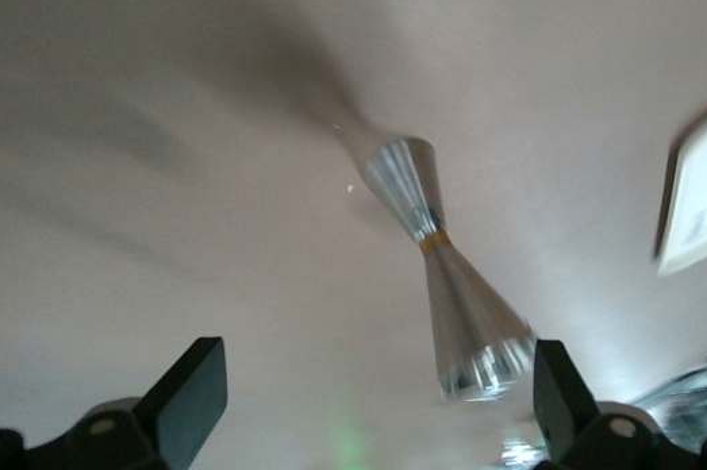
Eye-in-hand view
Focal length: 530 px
Advance the TCP 4 cm along its approach direction: would it remain short of the metal hourglass-shaped measure at (x=435, y=255)?

Yes.

In the tool frame, what's the up/down move from the current aim to the metal hourglass-shaped measure at (x=435, y=255) (cm)?

2.0 cm up.

Compute the lateral displacement of the metal hourglass-shaped measure at (x=435, y=255) from the center of the fingertips. Give it in cm.

2.1 cm to the right.

